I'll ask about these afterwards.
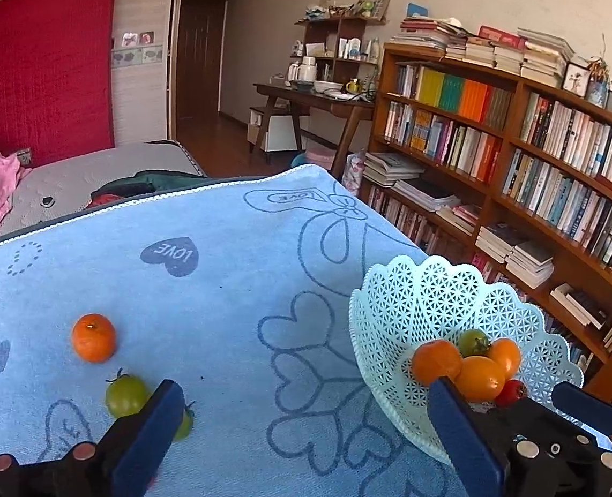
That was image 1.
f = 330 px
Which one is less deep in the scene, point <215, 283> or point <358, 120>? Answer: Point <215, 283>
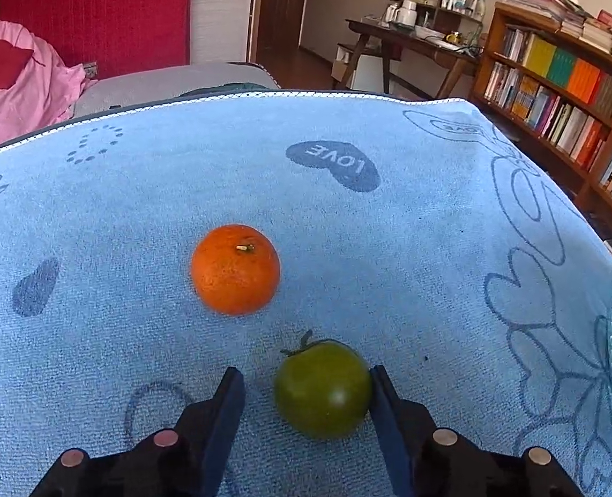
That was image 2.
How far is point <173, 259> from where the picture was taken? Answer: 16.1 centimetres
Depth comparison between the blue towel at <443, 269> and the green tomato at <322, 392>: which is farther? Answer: The blue towel
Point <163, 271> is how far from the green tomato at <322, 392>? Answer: 10.2 centimetres
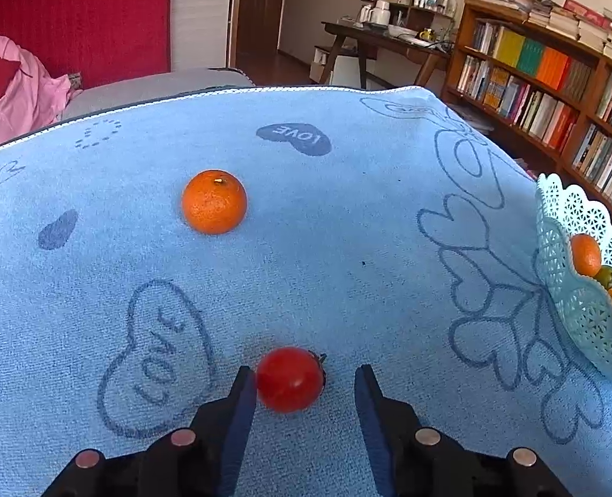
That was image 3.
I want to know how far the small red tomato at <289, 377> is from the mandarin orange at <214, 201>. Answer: 10.7 centimetres
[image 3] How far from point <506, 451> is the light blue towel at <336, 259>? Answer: 14.5 centimetres
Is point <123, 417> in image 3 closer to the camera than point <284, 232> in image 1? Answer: Yes
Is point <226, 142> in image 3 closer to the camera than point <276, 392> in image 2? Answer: No
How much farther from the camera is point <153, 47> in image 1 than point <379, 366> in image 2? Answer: 244.2 centimetres
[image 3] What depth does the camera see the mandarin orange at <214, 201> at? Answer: 18.0 centimetres
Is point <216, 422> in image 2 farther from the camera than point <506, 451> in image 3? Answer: No
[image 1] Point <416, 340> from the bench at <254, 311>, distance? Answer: 14.8 centimetres
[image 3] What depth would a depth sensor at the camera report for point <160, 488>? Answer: 5.0 centimetres
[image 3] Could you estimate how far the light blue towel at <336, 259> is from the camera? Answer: 19.5 centimetres
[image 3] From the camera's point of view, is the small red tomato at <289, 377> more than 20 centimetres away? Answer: No
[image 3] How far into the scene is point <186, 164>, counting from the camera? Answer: 24.9 centimetres
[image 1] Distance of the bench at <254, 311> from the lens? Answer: 28.8 centimetres
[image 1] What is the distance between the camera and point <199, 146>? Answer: 331.0 centimetres
